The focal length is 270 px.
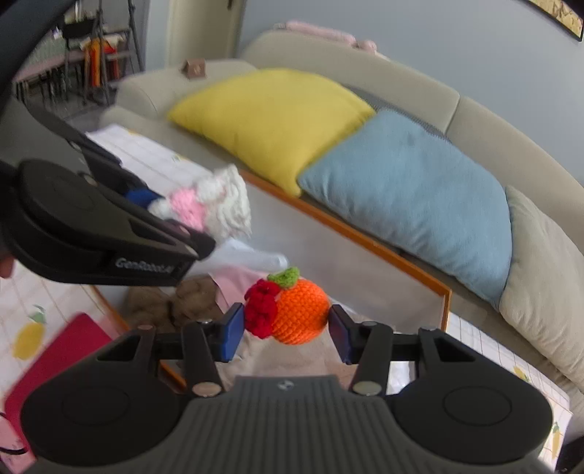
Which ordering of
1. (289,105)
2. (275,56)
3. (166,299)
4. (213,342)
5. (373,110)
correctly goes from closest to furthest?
(213,342) < (166,299) < (289,105) < (373,110) < (275,56)

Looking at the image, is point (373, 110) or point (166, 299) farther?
point (373, 110)

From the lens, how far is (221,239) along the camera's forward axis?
6.74 inches

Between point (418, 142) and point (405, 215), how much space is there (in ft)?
0.750

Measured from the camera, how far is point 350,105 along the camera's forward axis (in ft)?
1.975

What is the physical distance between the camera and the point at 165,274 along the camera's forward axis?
0.112 metres

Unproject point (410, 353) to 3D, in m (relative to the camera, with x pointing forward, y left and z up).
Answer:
(0.083, -0.042, -0.037)

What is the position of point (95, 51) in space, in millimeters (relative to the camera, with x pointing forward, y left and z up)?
(1427, 1632, 1653)

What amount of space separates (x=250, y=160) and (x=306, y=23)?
3.541ft

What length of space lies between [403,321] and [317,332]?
207mm

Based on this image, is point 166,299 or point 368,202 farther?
point 368,202

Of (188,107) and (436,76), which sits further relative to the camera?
(436,76)

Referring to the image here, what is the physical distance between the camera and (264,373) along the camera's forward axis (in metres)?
0.207

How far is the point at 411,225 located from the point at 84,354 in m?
0.427

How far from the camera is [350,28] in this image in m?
0.931

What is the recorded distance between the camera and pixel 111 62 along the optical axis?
5.281 ft

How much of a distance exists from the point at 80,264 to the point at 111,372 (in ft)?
0.135

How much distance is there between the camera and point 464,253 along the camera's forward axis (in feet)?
1.210

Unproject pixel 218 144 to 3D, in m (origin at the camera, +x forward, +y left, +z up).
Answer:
(0.533, 0.145, 0.212)

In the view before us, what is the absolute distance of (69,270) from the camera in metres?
0.072

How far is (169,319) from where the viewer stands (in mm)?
240

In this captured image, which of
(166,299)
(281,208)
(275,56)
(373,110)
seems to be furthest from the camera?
(275,56)

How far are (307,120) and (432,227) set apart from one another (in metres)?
0.310
